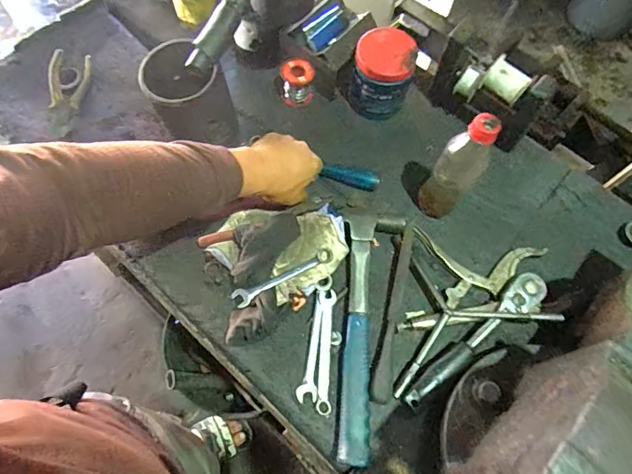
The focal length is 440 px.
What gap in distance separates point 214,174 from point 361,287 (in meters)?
0.241

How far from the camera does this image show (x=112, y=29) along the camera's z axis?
0.739m

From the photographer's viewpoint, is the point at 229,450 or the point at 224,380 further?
the point at 229,450

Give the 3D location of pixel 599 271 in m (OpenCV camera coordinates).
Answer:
(0.402, 0.049, 0.634)

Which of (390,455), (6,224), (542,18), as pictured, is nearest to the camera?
(6,224)

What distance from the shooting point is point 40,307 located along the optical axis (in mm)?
1215

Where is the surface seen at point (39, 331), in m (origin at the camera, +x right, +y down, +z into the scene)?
(-0.767, 0.262, 1.207)

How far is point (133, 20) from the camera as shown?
74.6 cm

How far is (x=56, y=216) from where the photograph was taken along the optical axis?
1.136 ft

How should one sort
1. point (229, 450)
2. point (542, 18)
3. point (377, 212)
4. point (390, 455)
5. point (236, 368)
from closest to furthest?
point (390, 455)
point (236, 368)
point (377, 212)
point (229, 450)
point (542, 18)

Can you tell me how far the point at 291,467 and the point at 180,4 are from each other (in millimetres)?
1076

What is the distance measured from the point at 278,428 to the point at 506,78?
3.240ft

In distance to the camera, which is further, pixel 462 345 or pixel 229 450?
pixel 229 450

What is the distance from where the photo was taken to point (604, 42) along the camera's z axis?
1848 millimetres

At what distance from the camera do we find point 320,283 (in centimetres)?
59.6

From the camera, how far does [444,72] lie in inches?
26.61

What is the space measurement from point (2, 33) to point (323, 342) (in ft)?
7.872

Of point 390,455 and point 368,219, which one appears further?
point 368,219

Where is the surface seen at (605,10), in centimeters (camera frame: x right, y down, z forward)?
(115.1, -90.2, 178.0)

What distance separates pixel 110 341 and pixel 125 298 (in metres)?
0.127

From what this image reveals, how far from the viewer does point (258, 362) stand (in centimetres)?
57.5

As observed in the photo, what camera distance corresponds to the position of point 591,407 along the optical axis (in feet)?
1.067

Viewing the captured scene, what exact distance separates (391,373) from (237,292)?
224 mm
